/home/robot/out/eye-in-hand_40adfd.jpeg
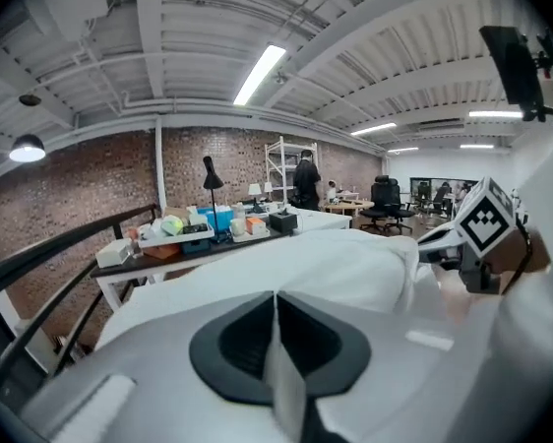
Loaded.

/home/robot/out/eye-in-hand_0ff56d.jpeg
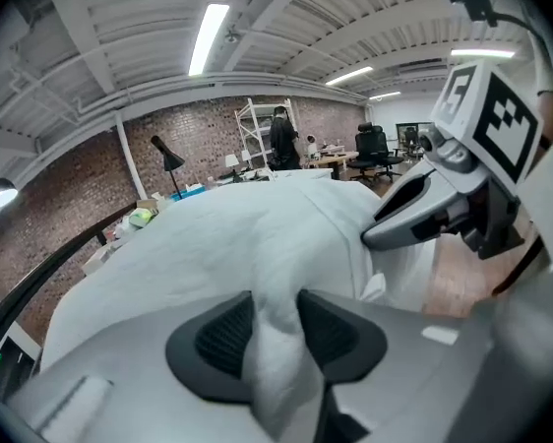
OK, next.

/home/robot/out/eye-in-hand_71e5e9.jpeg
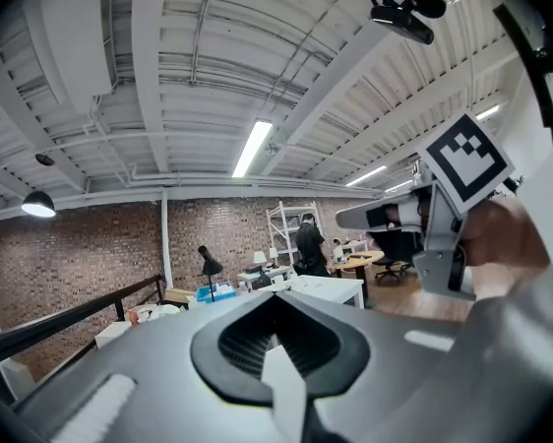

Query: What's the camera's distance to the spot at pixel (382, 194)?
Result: Somewhere near 5.46 m.
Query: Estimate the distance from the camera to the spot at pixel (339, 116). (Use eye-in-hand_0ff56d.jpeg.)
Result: Depth: 4.37 m.
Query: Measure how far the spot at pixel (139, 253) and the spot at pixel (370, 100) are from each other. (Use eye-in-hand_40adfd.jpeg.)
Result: Best guess: 3.99 m.
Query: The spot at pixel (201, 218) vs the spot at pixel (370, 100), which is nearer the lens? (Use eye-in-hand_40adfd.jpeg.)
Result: I'd say the spot at pixel (201, 218).
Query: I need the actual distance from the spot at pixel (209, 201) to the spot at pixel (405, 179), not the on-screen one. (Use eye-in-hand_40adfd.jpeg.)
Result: roughly 6.76 m
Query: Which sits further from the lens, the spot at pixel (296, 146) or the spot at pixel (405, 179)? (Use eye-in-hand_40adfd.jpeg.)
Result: The spot at pixel (405, 179) is the more distant one.
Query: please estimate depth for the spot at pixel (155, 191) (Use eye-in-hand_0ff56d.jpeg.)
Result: Close to 2.13 m.
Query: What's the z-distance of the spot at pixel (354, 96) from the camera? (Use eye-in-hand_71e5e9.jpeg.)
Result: 1.72 m or so.
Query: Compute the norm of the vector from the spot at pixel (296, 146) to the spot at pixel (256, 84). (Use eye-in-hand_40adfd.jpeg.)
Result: I get 1.47 m.
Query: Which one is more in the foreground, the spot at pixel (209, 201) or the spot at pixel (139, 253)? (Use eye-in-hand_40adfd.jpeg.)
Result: The spot at pixel (139, 253) is closer to the camera.
